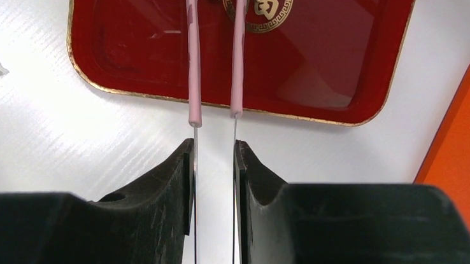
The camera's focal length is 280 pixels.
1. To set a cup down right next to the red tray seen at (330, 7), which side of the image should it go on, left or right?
right
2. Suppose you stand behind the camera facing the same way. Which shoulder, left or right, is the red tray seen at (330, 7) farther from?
left
